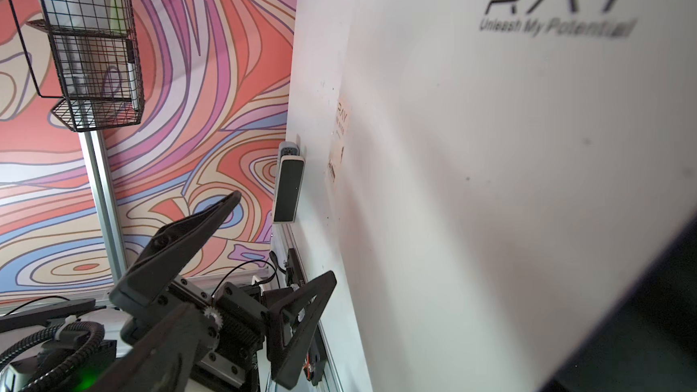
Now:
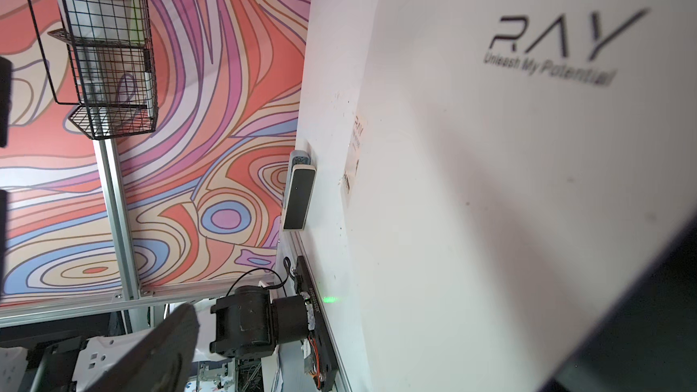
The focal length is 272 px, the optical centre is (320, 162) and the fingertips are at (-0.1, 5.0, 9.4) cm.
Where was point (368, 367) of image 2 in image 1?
[363, 362]
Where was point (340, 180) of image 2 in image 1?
[325, 169]
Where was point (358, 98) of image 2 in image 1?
[341, 83]
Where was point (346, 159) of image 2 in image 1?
[331, 147]
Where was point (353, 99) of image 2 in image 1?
[337, 86]
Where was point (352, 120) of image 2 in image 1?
[336, 107]
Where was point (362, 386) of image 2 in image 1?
[350, 377]
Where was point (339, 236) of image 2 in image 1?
[327, 226]
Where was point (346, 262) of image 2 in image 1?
[335, 252]
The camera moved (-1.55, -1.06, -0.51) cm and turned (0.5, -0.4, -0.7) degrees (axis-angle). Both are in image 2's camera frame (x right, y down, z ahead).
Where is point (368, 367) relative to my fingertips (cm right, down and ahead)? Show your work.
Same point in image 1: (363, 362)
Lens distortion: small
Without the rotation = (363, 362) rotated by (-0.5, 0.4, 0.7) degrees = (363, 366)
Parallax in x = 363 - 368 = -5 px, too small to triangulate
Depth by eye: about 28.0 cm
Right of the camera: about 5.0 cm
Down from the camera: about 19.8 cm
From the fingertips = (right, down, depth) - fingertips = (5.0, 19.8, 28.0) - (-0.1, 5.0, 9.4) = (5.1, 14.8, 18.6) cm
Between the fingers? no
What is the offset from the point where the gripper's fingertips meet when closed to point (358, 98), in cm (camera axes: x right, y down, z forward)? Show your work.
Same point in image 1: (341, 83)
Lens distortion: small
Without the rotation = (341, 83) rotated by (-0.5, 0.4, 0.7) degrees = (344, 86)
Parallax in x = 344 - 358 = -14 px
Pixels from centre = 344 - 320 = 24 px
Depth = (focal length * move right - pixels from centre * move ahead) / parallax = (272 * (-1.55) - 24 * (-0.51)) / (-14) = (-421.6 - (-12.24)) / (-14) = -409.36 / (-14) = 29.2 cm
Right of the camera: about 4.1 cm
Down from the camera: about -6.5 cm
From the fingertips = (right, down, depth) - fingertips = (4.1, -6.5, 29.2) - (-0.1, 5.0, 9.4) = (4.2, -11.5, 19.8) cm
Between the fingers? no
